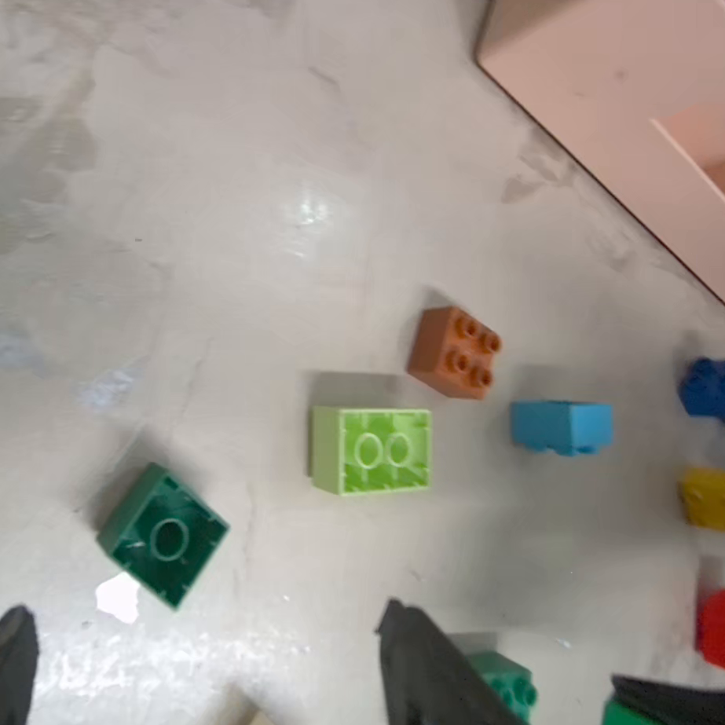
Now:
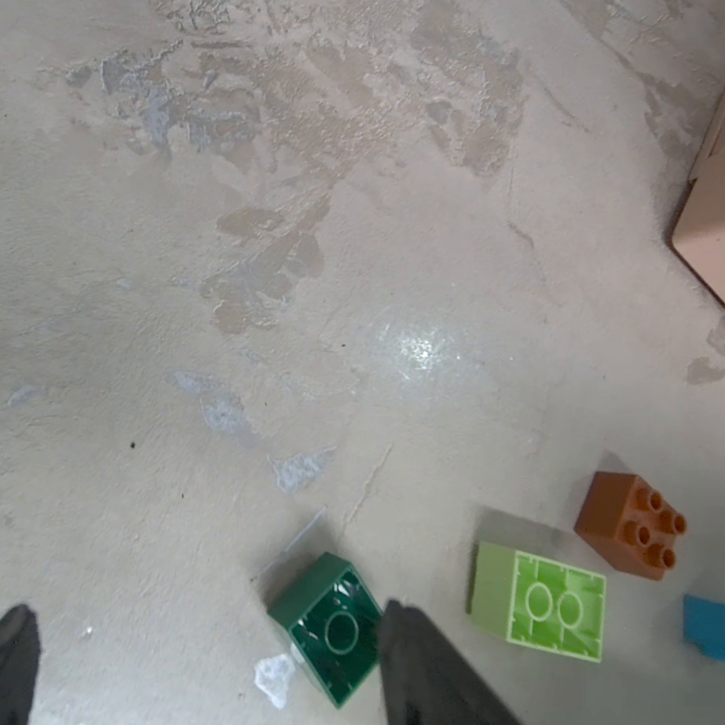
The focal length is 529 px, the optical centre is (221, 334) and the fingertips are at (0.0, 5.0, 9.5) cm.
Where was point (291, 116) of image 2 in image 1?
out of view
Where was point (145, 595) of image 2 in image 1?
out of view
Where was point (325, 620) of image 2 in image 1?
[151, 531]
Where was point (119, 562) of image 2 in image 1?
out of view
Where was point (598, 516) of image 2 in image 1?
[425, 353]
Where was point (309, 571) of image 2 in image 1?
[136, 485]
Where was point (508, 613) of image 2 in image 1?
[339, 470]
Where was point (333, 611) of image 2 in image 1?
[159, 521]
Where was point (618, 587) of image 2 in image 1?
[448, 413]
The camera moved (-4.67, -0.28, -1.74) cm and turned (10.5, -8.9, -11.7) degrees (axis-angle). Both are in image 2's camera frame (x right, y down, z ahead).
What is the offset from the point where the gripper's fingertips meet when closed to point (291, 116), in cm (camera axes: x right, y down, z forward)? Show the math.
Match in image 1: out of view, so can't triangulate
Estimated depth ≈ 22.7 cm
Right of the camera ≈ 3.1 cm
Down from the camera ≈ -8.8 cm
From the fingertips = (right, down, depth) - fingertips = (3.1, -8.8, 22.7) - (0.0, 5.0, 9.5) = (3.1, -13.8, 13.2) cm
Between the fingers? no
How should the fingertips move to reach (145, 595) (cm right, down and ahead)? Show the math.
Match in image 1: out of view, so can't triangulate
Estimated depth ≈ 18.0 cm
Right of the camera ≈ -2.6 cm
Down from the camera ≈ 8.3 cm
From the fingertips = (right, down, depth) - fingertips = (-2.6, 8.3, 18.0) - (0.0, 5.0, 9.5) = (-2.6, 3.3, 8.5) cm
Between the fingers? no
